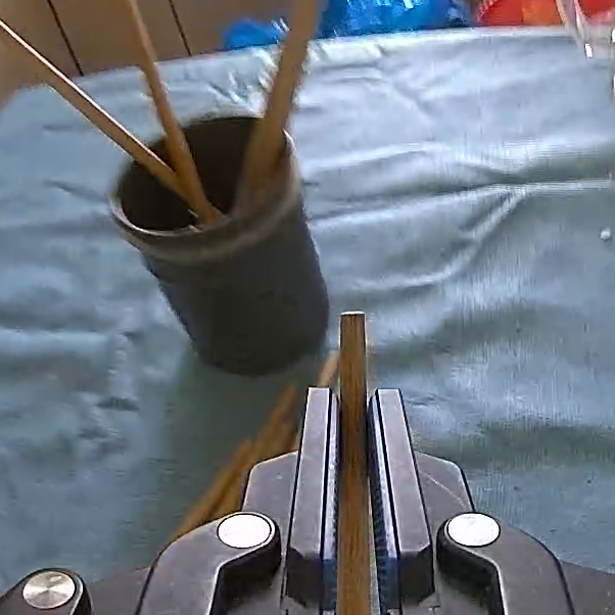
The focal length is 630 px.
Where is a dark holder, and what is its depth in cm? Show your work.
Pixel: (242, 281)
Endpoints: (163, 291), (302, 205)
Size in pixels = √((302 − 163)² + (291 − 205)²) = 163 px
Physical size ≈ 7.2 cm
Depth = focal length × physical size ÷ size in pixels = 630 × 7.2 ÷ 163 = 27.8 cm
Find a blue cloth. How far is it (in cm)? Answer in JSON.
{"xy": [27, 406], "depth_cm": 31.2}
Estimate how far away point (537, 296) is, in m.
0.305
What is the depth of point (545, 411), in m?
0.259
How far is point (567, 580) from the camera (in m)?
0.070
